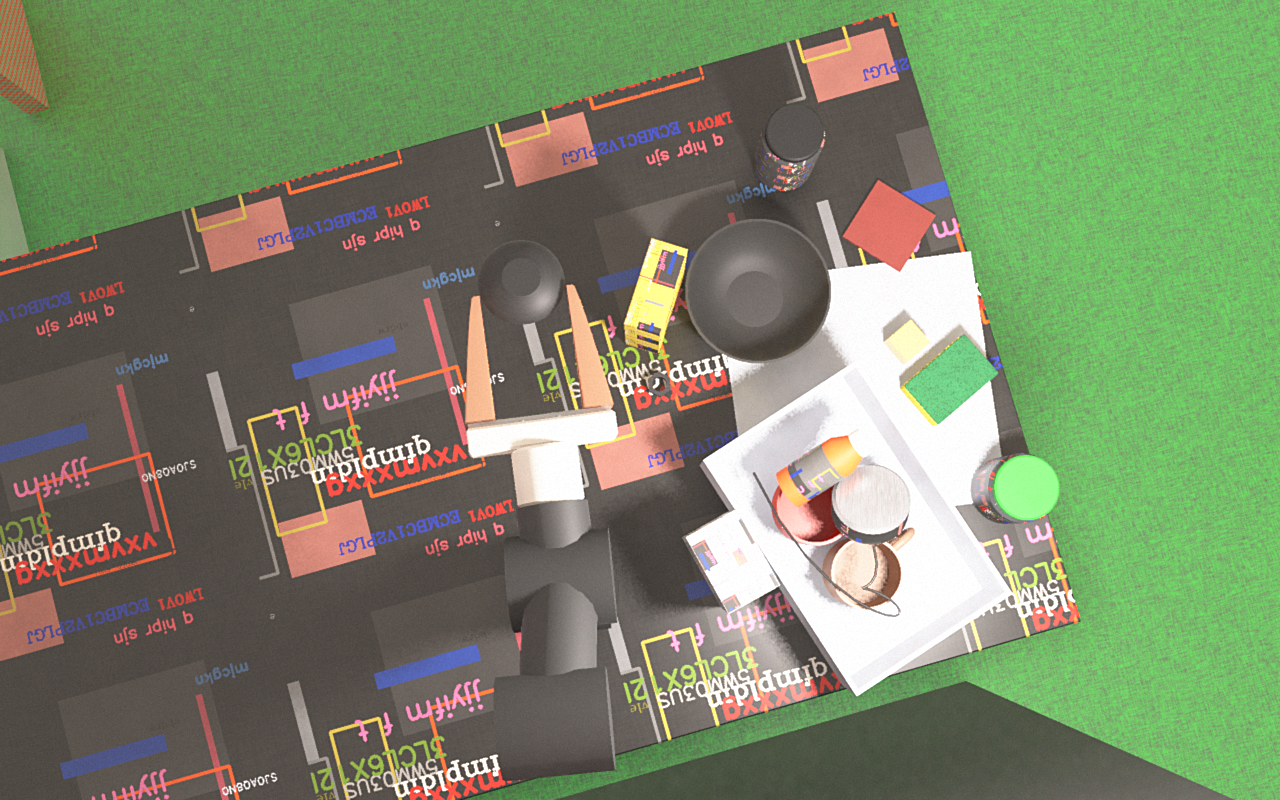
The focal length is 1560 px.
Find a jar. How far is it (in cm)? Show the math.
Pixel: (789, 147)
Endpoints: (760, 137), (818, 156)
Apparent span = sqrt((818 - 760)^2 + (156 - 137)^2) = 61 px
True span ≈ 6.6 cm
Depth = focal length * true span / apparent span = 1560 * 6.6 / 61 = 168.8 cm
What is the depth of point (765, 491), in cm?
173.8
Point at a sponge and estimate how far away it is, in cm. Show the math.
Pixel: (948, 380)
Endpoints: (916, 408), (980, 353)
Apparent span = sqrt((980 - 916)^2 + (408 - 353)^2) = 84 px
True span ≈ 9.8 cm
Depth = focal length * true span / apparent span = 1560 * 9.8 / 84 = 182.0 cm
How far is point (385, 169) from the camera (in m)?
1.845
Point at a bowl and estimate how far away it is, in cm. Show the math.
Pixel: (758, 291)
Endpoints: (758, 219), (758, 363)
Apparent span = 363 - 219 = 144 px
True span ≈ 16.5 cm
Depth = focal length * true span / apparent span = 1560 * 16.5 / 144 = 178.8 cm
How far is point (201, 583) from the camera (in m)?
1.803
